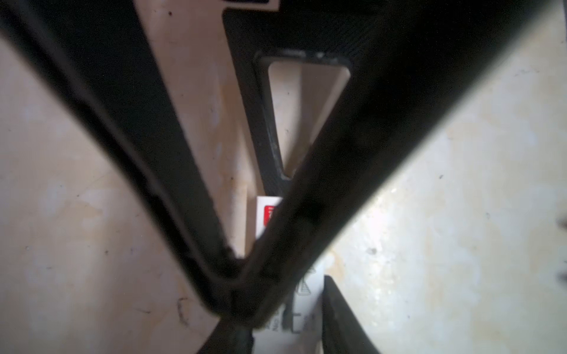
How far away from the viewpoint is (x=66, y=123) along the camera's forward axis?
0.350 feet

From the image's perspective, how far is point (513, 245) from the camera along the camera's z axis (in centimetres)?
9.9

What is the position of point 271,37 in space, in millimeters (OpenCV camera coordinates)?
(-6, -45, 70)

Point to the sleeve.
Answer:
(261, 220)

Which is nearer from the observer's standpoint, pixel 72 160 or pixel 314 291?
pixel 314 291

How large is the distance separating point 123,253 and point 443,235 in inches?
6.36

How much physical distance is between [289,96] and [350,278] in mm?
92

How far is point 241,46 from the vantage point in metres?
0.073

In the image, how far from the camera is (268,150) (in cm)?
8.3

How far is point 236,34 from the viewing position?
0.072 meters

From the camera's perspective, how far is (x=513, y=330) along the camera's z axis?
0.317 ft

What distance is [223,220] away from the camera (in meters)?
0.102

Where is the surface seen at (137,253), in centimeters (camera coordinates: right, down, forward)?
(-7.6, 3.7, 10.1)

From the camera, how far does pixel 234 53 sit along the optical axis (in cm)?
7.5

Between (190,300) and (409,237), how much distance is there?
0.113 metres

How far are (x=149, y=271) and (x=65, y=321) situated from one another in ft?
0.153

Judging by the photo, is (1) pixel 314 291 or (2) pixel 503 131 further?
(2) pixel 503 131
